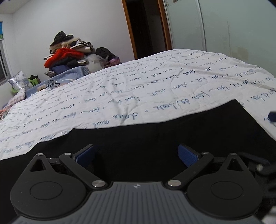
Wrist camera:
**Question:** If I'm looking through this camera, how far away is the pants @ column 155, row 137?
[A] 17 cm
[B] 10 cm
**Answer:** [A]

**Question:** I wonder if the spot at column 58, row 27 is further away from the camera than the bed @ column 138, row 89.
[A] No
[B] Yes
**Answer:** [B]

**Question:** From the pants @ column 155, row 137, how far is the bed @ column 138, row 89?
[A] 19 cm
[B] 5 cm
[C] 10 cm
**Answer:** [A]

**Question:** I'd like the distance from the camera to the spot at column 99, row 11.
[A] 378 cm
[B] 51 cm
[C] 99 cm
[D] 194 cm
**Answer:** [D]

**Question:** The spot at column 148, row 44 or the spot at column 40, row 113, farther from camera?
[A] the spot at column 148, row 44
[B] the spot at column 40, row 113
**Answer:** [A]

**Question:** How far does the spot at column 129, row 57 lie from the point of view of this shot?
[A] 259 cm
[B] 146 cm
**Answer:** [A]

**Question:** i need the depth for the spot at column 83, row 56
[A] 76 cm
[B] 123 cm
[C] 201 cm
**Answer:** [C]

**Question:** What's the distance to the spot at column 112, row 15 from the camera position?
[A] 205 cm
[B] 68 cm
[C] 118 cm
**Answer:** [A]

